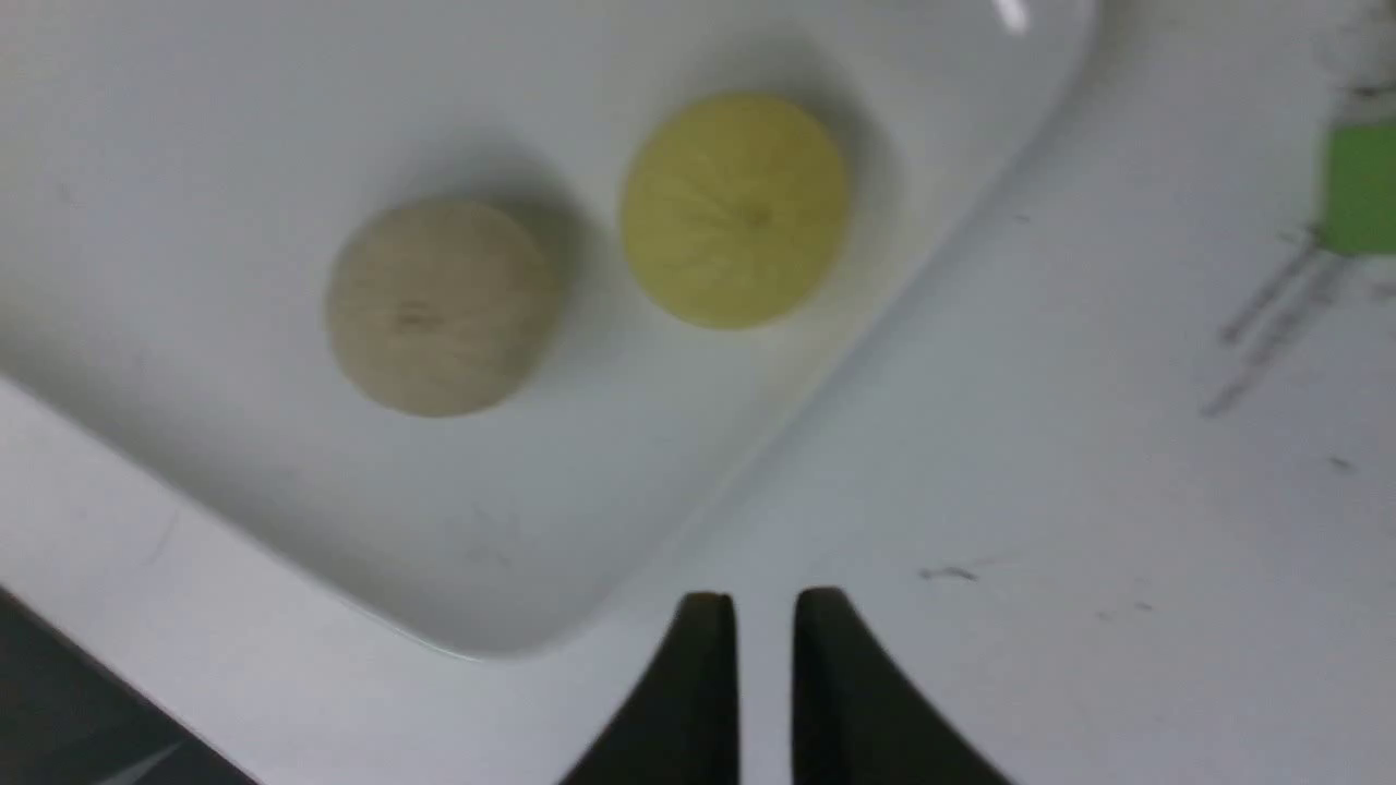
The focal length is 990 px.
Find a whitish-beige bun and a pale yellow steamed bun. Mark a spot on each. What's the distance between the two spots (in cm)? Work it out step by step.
Whitish-beige bun: at (442, 309), depth ≈ 22.2 cm
Pale yellow steamed bun: at (734, 210), depth ≈ 22.0 cm
Gap across the image ≈ 6.9 cm
Depth gap = 22.2 − 22.0 = 0.2 cm
Straight-line distance = √(gap across the image² + depth gap²) = √(6.9² + 0.2²) = 6.9 cm
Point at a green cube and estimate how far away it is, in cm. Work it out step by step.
Position in the image: (1358, 185)
Opposite edges: (1355, 125), (1355, 254)
Apparent size = 254 − 125 = 129 px
Real size ≈ 3.3 cm
Depth = focal length × real size / apparent size = 990 × 3.3 / 129 = 25.3 cm
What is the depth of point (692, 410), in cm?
27.1
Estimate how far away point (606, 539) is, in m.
0.278
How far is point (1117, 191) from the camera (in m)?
0.271
